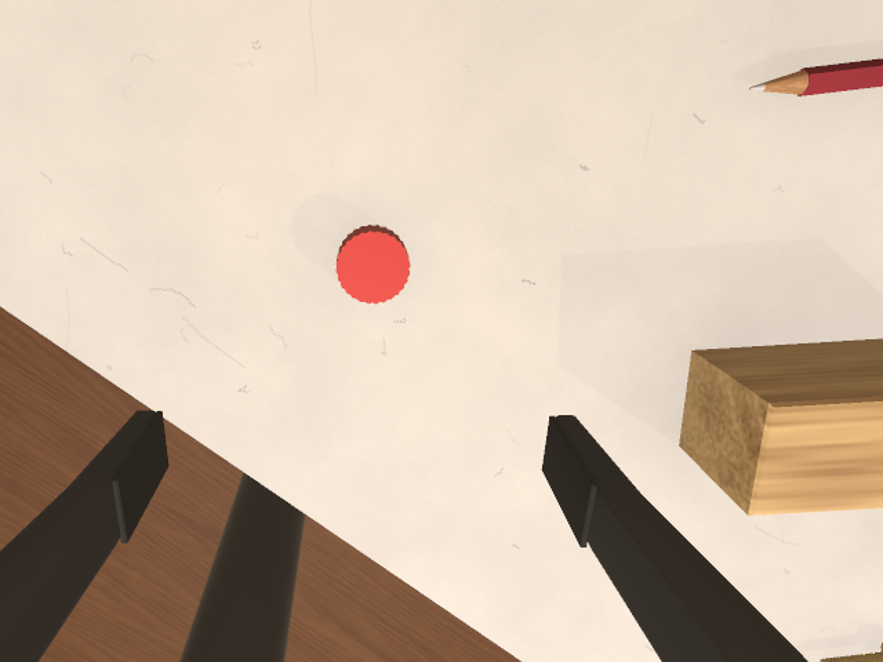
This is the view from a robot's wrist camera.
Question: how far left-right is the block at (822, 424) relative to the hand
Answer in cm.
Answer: right: 15.3 cm

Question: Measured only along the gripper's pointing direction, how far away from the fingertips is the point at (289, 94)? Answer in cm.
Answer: 12.8 cm

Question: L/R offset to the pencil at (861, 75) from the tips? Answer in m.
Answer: right: 0.169 m

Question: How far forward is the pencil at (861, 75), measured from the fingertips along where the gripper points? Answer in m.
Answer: 0.120 m

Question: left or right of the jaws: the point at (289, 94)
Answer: left

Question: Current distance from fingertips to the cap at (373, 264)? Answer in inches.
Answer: 4.4 in

